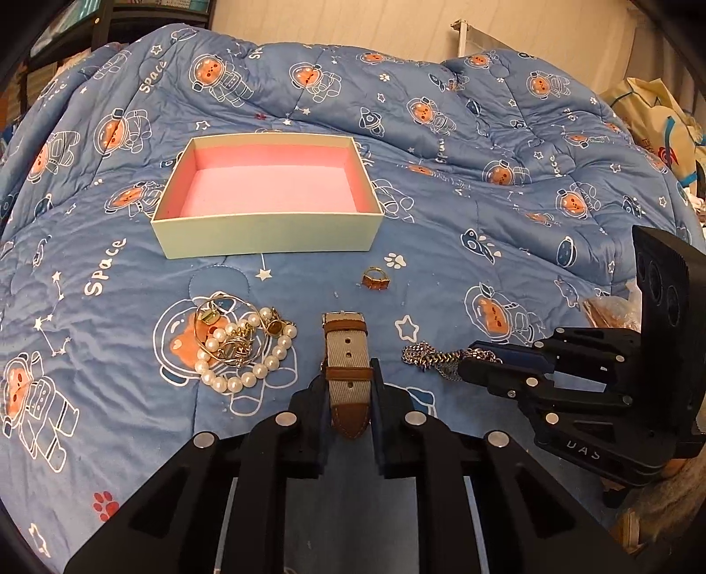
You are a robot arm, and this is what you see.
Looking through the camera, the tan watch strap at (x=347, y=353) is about 4 in away.
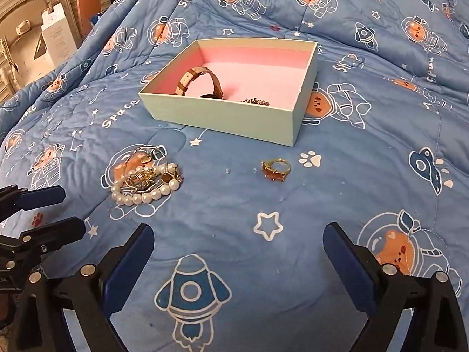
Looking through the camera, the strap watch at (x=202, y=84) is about 12 in away.
